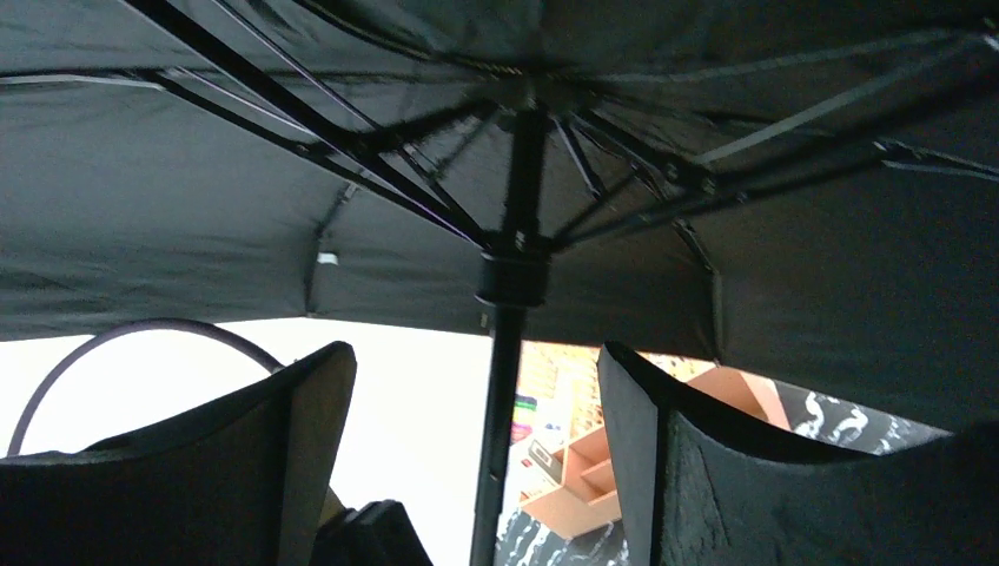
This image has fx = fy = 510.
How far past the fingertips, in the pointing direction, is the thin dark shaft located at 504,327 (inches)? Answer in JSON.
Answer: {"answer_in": 0.7}
